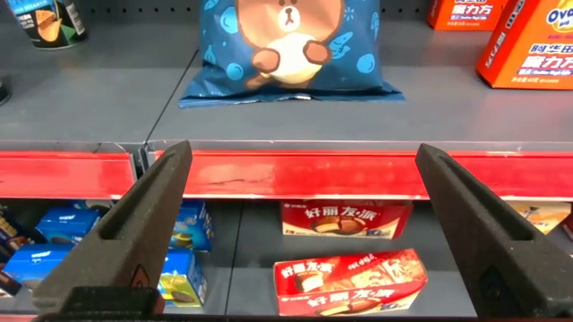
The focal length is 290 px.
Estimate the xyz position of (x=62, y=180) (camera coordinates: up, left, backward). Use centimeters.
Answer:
(-1.8, 18.8, -24.6)

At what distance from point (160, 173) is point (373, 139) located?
18.5 cm

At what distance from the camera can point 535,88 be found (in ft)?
0.971

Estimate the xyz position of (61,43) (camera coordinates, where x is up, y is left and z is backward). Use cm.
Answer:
(15.3, 29.3, -38.2)

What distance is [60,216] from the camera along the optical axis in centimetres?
52.6

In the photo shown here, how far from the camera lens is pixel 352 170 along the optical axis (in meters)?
0.239

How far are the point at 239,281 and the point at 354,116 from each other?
1.435 ft

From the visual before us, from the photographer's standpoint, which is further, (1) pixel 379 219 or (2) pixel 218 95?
(1) pixel 379 219

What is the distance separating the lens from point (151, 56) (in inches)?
14.43

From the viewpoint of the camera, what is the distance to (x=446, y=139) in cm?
23.9

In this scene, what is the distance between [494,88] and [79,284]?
14.57 inches

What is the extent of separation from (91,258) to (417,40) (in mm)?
443

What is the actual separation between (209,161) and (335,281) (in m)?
0.337

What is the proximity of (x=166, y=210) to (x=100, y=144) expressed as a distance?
0.190 meters

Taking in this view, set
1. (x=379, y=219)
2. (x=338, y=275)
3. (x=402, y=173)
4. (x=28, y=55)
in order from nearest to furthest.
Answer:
1. (x=402, y=173)
2. (x=28, y=55)
3. (x=338, y=275)
4. (x=379, y=219)

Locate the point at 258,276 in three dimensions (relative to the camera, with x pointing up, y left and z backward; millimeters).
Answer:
(-232, 51, -576)

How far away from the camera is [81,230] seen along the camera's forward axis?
0.511 meters

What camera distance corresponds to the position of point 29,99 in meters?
0.296

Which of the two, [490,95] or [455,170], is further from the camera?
[490,95]

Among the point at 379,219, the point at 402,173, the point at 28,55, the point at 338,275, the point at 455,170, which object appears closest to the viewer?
the point at 455,170

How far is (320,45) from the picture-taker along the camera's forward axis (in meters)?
0.249

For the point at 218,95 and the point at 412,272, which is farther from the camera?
the point at 412,272

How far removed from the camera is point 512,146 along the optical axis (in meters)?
0.235
